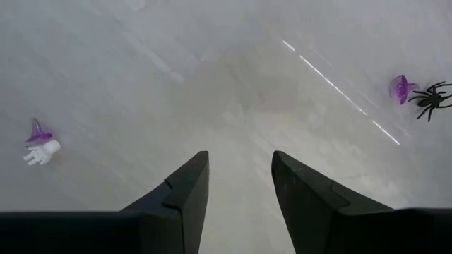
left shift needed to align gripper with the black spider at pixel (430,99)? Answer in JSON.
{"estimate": false}
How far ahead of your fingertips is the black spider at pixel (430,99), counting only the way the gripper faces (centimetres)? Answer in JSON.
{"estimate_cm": 9.5}
